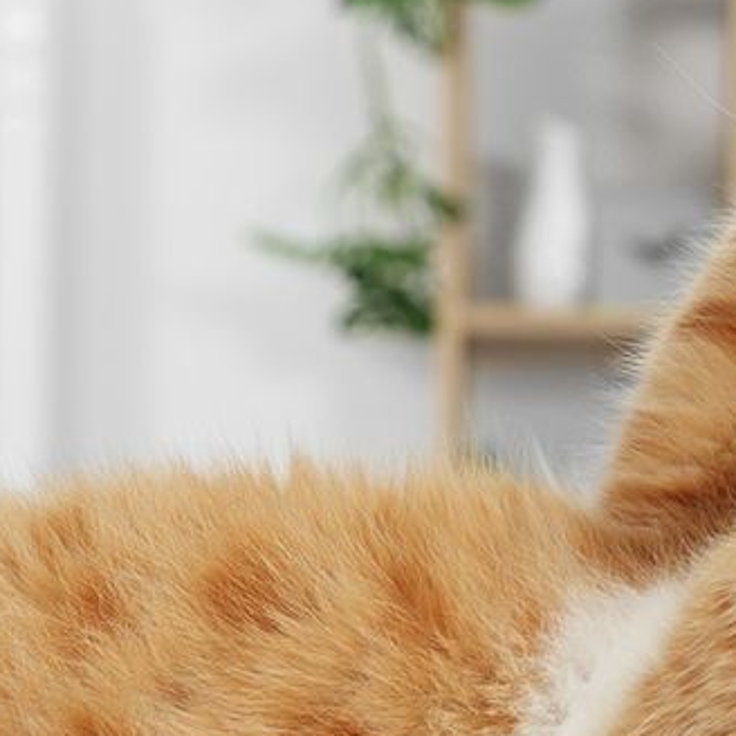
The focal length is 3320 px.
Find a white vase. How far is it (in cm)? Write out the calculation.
Position in the image: (555, 221)
Edges: (548, 306), (562, 120)
Size in pixels = √((562 − 548)² + (306 − 120)²) = 187 px
Actual size ≈ 19.0 cm
Distance from the camera = focal length × actual size / size in pixels = 3320 × 19.0 / 187 = 337.3 cm
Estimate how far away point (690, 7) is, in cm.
364.1
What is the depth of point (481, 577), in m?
1.58
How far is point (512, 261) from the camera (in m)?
3.52
